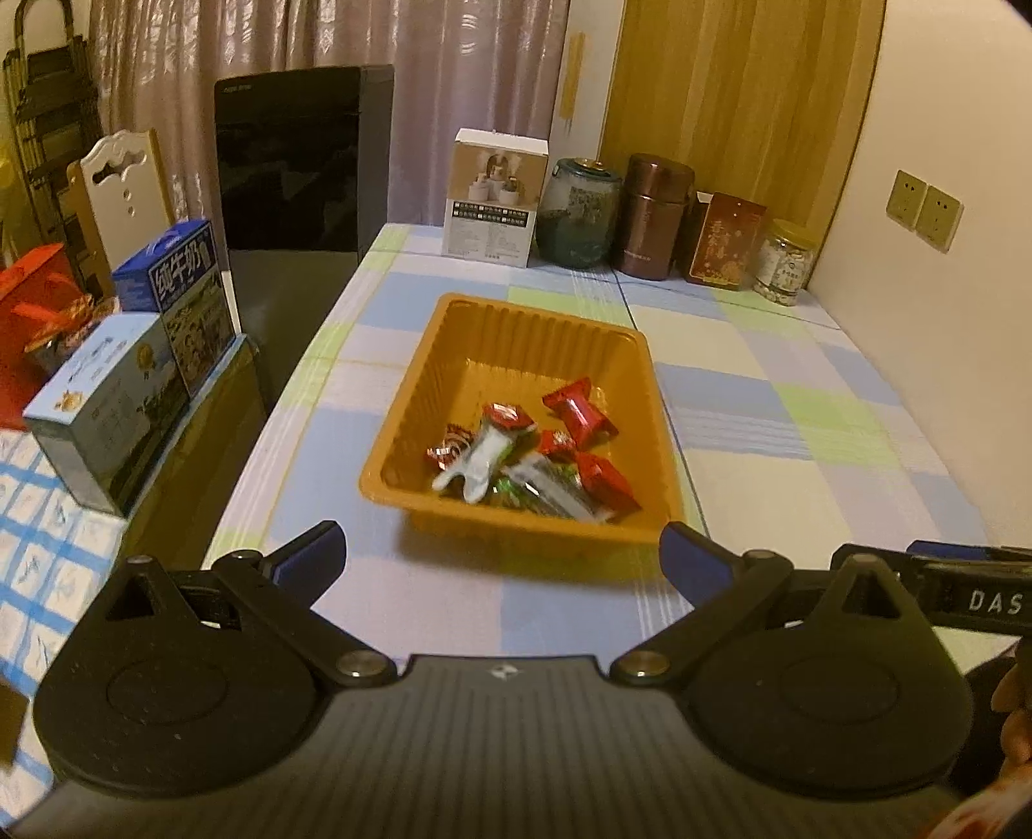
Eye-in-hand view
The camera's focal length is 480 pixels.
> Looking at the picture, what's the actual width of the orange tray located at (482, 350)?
21.3 cm, roughly.
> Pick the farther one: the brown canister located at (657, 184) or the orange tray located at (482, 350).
The brown canister is the farther one.
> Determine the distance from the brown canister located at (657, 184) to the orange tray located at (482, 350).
41.6 cm
